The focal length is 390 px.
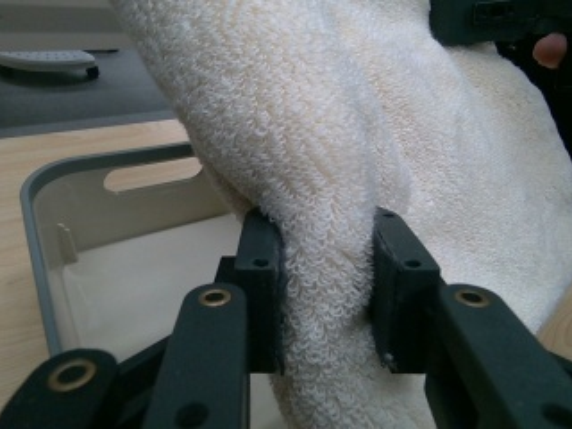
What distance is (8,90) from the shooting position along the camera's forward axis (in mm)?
1502

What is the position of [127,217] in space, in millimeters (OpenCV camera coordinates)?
(-134, 2, 324)

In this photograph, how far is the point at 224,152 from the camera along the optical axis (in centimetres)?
8.5

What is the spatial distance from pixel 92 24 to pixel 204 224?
115.1cm

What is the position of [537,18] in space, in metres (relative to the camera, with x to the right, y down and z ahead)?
(0.105, -0.082, 0.163)

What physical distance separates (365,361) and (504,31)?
16.4cm

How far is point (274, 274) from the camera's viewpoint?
74 millimetres

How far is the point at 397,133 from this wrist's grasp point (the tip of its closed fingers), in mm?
51

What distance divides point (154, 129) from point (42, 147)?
0.420ft

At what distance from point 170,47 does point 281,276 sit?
53 mm

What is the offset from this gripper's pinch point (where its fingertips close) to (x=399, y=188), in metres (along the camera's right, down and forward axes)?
(0.026, -0.014, 0.005)

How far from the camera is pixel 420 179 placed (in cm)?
13.1

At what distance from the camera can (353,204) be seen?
88mm

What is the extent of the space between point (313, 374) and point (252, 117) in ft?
0.18

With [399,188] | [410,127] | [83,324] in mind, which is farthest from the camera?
[83,324]

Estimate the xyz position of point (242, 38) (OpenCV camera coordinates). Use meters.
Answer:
(-0.009, -0.036, 0.079)

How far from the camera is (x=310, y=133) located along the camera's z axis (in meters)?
0.08

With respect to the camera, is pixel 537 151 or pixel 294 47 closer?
pixel 294 47

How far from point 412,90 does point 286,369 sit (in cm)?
11.5

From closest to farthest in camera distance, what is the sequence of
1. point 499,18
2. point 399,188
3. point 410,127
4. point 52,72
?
point 399,188 → point 410,127 → point 499,18 → point 52,72

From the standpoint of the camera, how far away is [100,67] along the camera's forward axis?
5.924 ft

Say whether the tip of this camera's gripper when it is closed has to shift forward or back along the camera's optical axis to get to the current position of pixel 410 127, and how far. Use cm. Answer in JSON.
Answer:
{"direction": "forward", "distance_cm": 2.7}

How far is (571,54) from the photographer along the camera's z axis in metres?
0.19

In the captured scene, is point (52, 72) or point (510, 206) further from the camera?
point (52, 72)

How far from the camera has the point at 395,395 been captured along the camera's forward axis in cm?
8.4

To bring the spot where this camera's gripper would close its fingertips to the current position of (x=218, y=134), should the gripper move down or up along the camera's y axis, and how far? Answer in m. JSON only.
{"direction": "up", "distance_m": 0.023}

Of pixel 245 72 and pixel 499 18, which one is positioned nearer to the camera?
pixel 245 72
